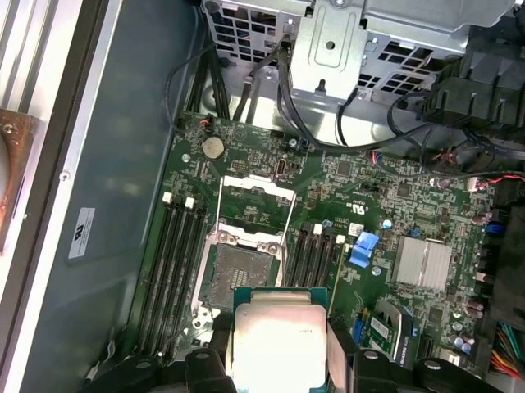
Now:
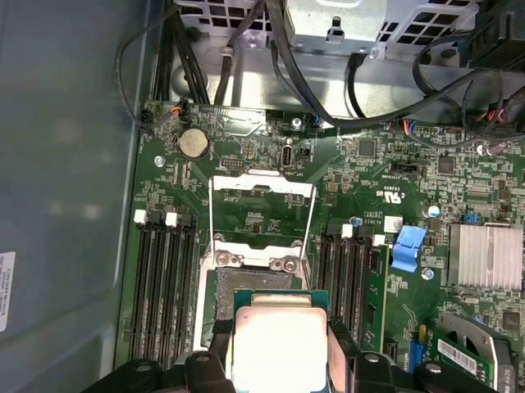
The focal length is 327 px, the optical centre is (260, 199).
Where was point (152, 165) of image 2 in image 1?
[180, 160]
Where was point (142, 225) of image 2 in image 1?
[167, 204]
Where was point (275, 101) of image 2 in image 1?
[280, 123]
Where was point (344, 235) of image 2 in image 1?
[315, 232]
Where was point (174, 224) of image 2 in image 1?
[191, 206]
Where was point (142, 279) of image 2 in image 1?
[161, 244]
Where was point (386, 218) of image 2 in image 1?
[351, 224]
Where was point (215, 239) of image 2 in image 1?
[219, 222]
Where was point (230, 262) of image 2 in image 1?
[228, 240]
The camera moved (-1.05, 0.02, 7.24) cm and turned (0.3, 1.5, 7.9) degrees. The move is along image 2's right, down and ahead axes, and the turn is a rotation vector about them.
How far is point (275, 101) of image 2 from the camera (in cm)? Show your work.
Same point in image 1: (280, 123)
Lens distortion: small
With the camera's turn undone = (280, 123) rotated by (-0.3, -1.5, -7.9) degrees = (261, 123)
Shift in y = 123 - 101 = 22 px
Pixels from centre = 123 - 199 = -76 px
Depth = (focal length * move down - pixels from centre * move ahead) / shift = (327 * 0.02 - (-76) * 7.24) / 22 = (6.54 - (-550.24)) / 22 = 556.78 / 22 = 25.3 cm
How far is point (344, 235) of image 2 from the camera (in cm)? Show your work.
Same point in image 1: (315, 232)
Lens distortion: small
With the camera's turn undone = (315, 232) rotated by (-0.3, -1.5, -7.9) degrees = (310, 226)
Shift in x = 310 - 344 = -34 px
Pixels from centre = 310 - 260 = 50 px
Depth = (focal length * move right - pixels from centre * move ahead) / shift = (327 * (-1.05) - 50 * 7.24) / (-34) = (-343.35 - 362) / (-34) = -705.35 / (-34) = 20.7 cm
